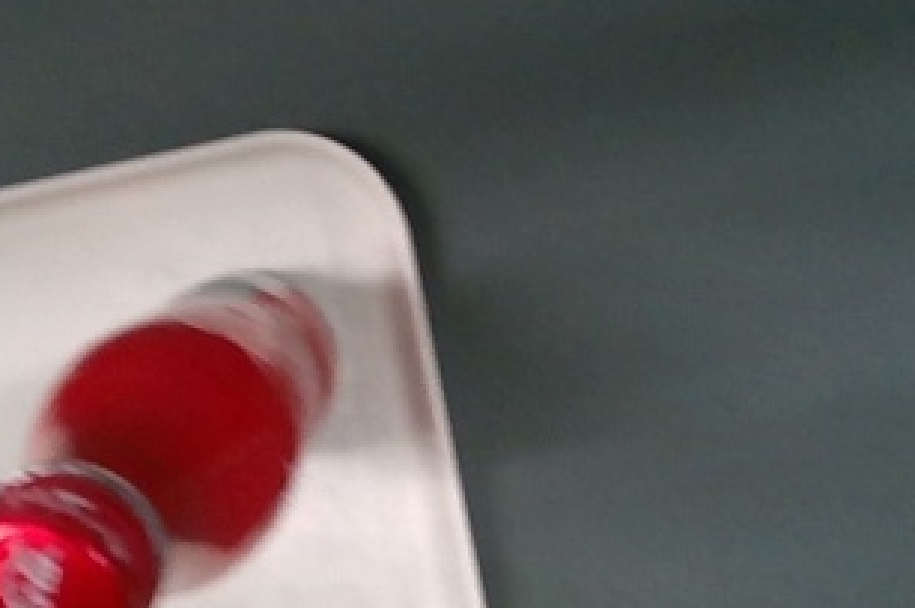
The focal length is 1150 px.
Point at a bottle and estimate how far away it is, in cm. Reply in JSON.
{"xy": [174, 427], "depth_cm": 20.0}
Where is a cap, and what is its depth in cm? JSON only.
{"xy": [49, 576], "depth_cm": 16.0}
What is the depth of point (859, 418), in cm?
31.7
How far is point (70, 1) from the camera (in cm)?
32.5
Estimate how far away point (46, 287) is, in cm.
33.0
